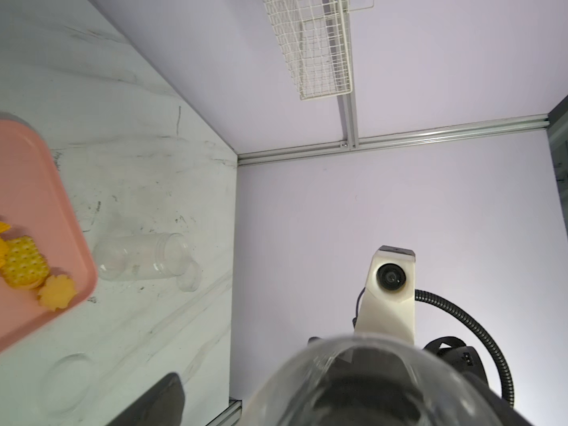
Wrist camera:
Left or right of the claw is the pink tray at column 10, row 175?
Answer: Left.
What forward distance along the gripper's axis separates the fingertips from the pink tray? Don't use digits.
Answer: Twenty-four centimetres.
